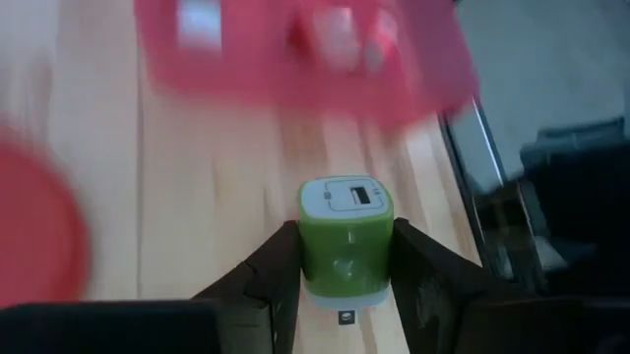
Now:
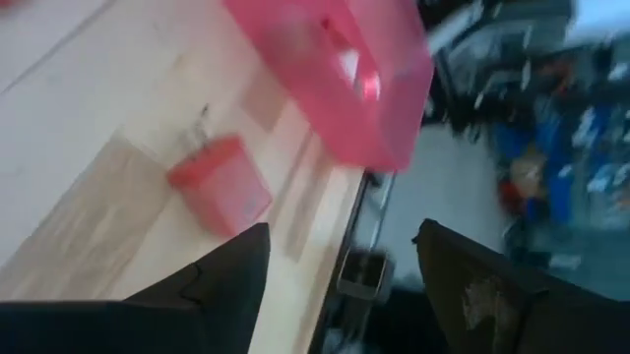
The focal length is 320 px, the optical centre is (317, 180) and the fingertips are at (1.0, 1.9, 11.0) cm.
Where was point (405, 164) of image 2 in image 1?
[475, 86]
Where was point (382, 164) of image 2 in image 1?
[451, 103]
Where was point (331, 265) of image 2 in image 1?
[468, 233]
